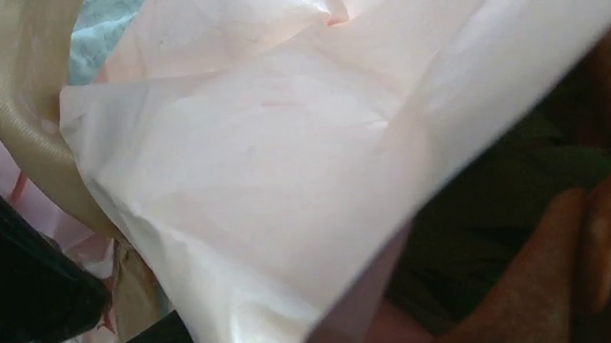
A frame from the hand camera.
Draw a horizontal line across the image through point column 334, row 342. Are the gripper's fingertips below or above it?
In the image, the gripper's fingertips are above point column 334, row 342.

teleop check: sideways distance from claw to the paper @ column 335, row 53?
For the paper @ column 335, row 53: 1.4 cm right.

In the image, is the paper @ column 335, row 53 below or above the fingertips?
The paper @ column 335, row 53 appears above the fingertips in the image.

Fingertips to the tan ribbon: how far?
Something like 8.2 cm.

